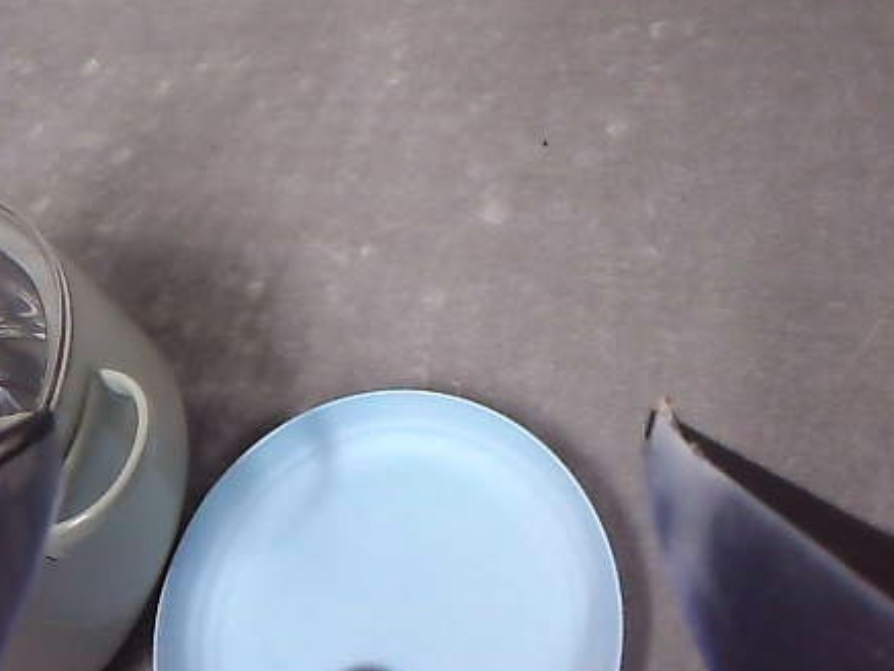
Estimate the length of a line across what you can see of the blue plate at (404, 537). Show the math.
True size ≈ 19.5 cm
Opposite edges: (170, 570), (614, 570)
Apparent size = 614 - 170 = 444 px
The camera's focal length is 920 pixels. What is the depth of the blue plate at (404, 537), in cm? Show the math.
Depth = focal length * true size / apparent size = 920 * 19.5 / 444 = 40.4 cm
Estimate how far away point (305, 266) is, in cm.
53.7
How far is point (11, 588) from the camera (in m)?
0.113
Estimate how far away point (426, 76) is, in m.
0.602
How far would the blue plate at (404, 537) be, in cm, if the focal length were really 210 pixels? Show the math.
Depth = focal length * true size / apparent size = 210 * 19.5 / 444 = 9.2 cm
